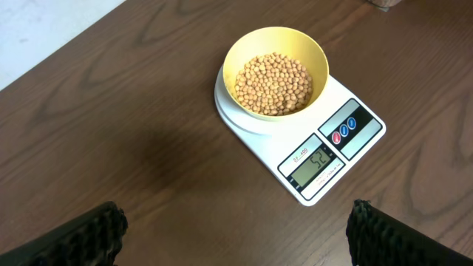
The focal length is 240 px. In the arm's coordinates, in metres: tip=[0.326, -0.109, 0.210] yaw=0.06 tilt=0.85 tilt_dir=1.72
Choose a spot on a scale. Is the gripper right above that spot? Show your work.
Scale: pixel (258, 137)
Going straight down, the gripper lands at: (254, 226)
Offset right in the image ≈ 0.008 m
Offset up in the image ≈ 0.109 m
Image right, in the arm's axes = (cos(yaw), sin(yaw)) = (cos(0.06), sin(0.06)) = (0.998, 0.060)
Image up, in the arm's axes = (-sin(yaw), cos(yaw)) = (-0.060, 0.998)
Move = offset right * image right + offset up * image up = 0.008 * (0.998, 0.060) + 0.109 * (-0.060, 0.998) = (0.001, 0.109) m
Target = tip + move = (0.326, -0.109) + (0.001, 0.109) = (0.327, 0.000) m
Distance to move = sqrt(0.001^2 + 0.109^2) = 0.109 m
Lined up (within 0.02 m)? 0.109 >= 0.02, so no
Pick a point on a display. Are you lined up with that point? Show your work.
Display: pixel (318, 160)
Going straight down, the gripper lands at: (254, 226)
Offset right in the image ≈ 0.082 m
Offset up in the image ≈ 0.077 m
Image right, in the arm's axes = (cos(yaw), sin(yaw)) = (cos(0.06), sin(0.06)) = (0.998, 0.060)
Image up, in the arm's axes = (-sin(yaw), cos(yaw)) = (-0.060, 0.998)
Move = offset right * image right + offset up * image up = 0.082 * (0.998, 0.060) + 0.077 * (-0.060, 0.998) = (0.077, 0.082) m
Target = tip + move = (0.326, -0.109) + (0.077, 0.082) = (0.403, -0.027) m
Distance to move = sqrt(0.077^2 + 0.082^2) = 0.112 m
Lined up (within 0.02 m)? 0.112 >= 0.02, so no
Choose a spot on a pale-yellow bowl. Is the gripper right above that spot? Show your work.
Pale-yellow bowl: pixel (275, 31)
Going straight down, the gripper lands at: (254, 226)
Offset right in the image ≈ 0.032 m
Offset up in the image ≈ 0.223 m
Image right, in the arm's axes = (cos(yaw), sin(yaw)) = (cos(0.06), sin(0.06)) = (0.998, 0.060)
Image up, in the arm's axes = (-sin(yaw), cos(yaw)) = (-0.060, 0.998)
Move = offset right * image right + offset up * image up = 0.032 * (0.998, 0.060) + 0.223 * (-0.060, 0.998) = (0.019, 0.224) m
Target = tip + move = (0.326, -0.109) + (0.019, 0.224) = (0.345, 0.115) m
Distance to move = sqrt(0.019^2 + 0.224^2) = 0.225 m
Lined up (within 0.02 m)? 0.225 >= 0.02, so no
